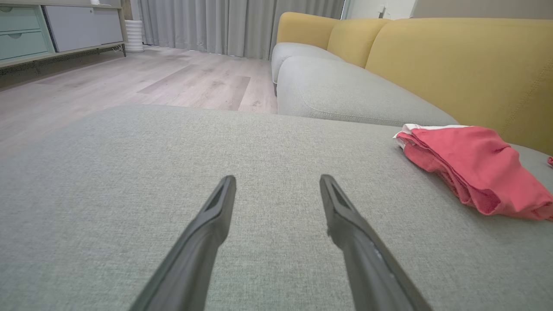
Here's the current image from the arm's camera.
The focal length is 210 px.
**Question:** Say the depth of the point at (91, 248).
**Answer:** Approximately 14.8 cm.

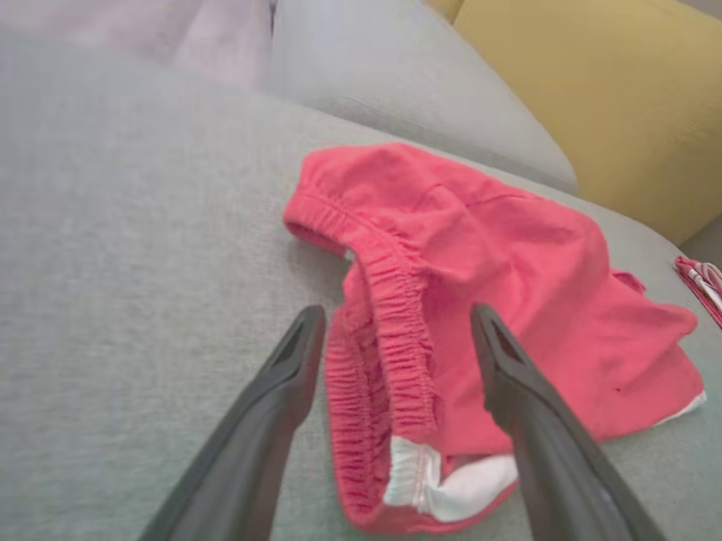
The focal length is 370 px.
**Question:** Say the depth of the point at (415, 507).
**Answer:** Approximately 11.8 cm.

